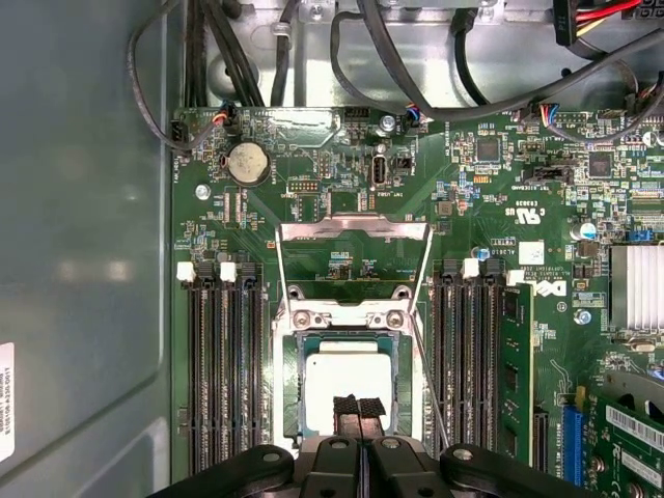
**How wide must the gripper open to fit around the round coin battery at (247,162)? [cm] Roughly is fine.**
2 cm.

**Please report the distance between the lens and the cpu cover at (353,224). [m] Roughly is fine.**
0.21 m.

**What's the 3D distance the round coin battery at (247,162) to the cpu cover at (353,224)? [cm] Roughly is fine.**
6 cm.

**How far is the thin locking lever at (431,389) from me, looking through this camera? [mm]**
207 mm.

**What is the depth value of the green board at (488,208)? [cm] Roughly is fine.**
21 cm.

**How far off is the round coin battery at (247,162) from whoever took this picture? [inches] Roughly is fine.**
8 in.

